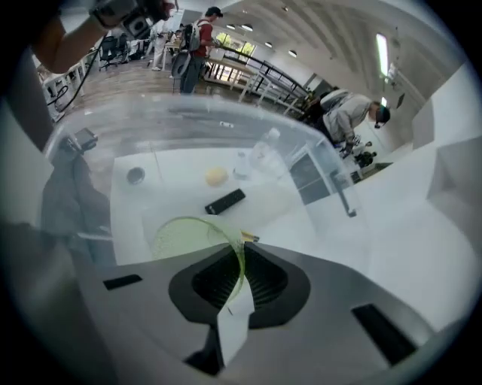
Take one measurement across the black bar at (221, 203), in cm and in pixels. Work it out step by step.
True size ~ 15.6 cm
Opposite edges: (206, 213), (243, 192)
Size in pixels = sqrt((243 - 206)**2 + (213 - 192)**2) = 43 px
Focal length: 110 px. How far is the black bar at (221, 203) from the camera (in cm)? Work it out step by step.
Depth = focal length * true size / size in pixels = 110 * 15.6 / 43 = 39.9 cm
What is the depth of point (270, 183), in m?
0.54
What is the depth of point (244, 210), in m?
0.42
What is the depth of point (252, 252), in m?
0.09
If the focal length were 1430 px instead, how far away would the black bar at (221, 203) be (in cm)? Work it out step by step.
Depth = focal length * true size / size in pixels = 1430 * 15.6 / 43 = 518.8 cm
